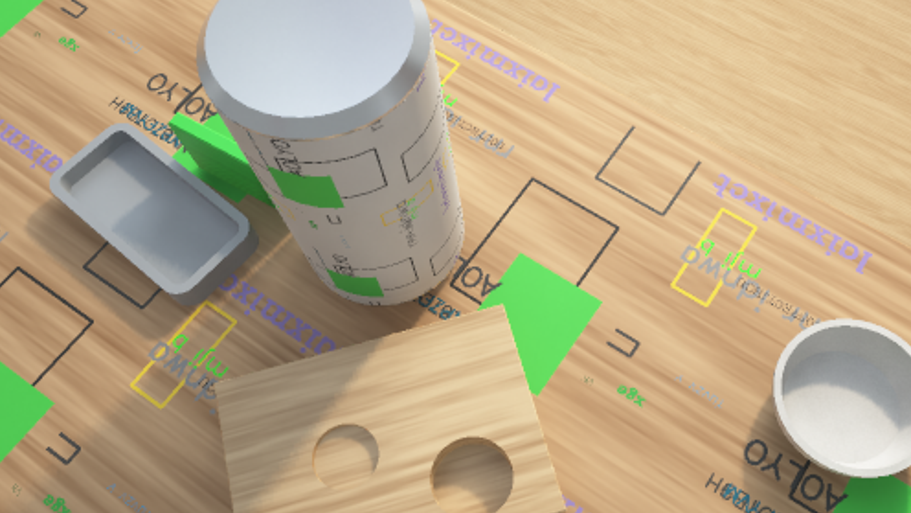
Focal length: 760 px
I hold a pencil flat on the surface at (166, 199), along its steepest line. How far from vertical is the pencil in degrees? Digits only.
90
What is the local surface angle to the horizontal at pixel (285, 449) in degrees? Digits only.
0
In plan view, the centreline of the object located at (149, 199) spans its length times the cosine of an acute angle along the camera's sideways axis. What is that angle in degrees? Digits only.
41
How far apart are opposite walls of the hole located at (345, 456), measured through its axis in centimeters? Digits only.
2.4
